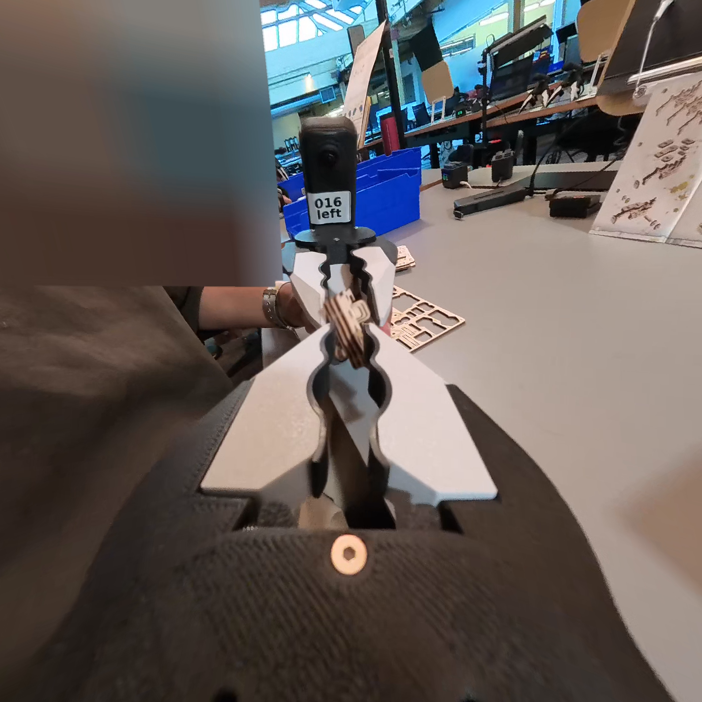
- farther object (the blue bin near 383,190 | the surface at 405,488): blue bin near 383,190
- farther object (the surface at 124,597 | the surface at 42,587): surface at 42,587
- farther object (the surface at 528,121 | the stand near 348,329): surface at 528,121
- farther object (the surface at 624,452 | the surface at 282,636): surface at 624,452
